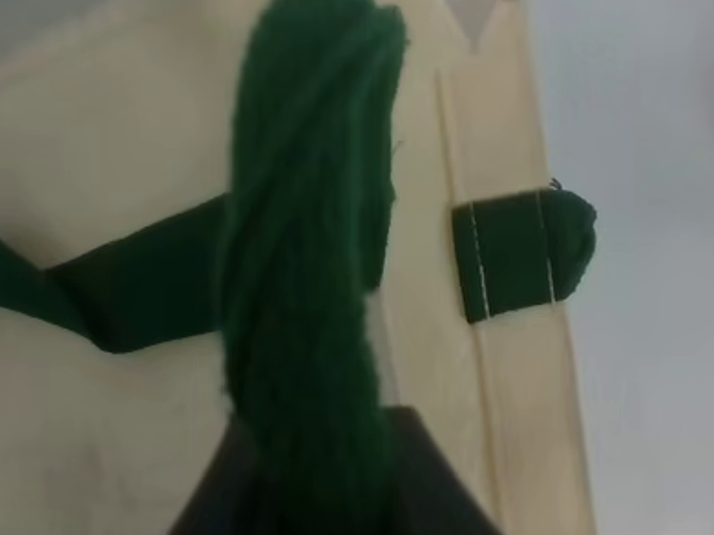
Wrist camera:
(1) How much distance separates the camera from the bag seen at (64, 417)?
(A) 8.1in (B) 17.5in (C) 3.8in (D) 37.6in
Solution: B
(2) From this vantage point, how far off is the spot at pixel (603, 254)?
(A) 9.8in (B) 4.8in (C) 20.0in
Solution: C
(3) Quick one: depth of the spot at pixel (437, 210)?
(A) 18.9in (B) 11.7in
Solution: A
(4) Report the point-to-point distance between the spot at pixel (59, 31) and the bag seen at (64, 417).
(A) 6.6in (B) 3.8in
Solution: A
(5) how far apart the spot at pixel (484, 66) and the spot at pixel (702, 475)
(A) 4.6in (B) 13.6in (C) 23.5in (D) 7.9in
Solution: D
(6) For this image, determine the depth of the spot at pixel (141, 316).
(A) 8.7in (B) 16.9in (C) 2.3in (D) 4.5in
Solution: B
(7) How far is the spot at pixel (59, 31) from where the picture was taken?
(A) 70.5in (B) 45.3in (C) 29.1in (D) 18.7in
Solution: D
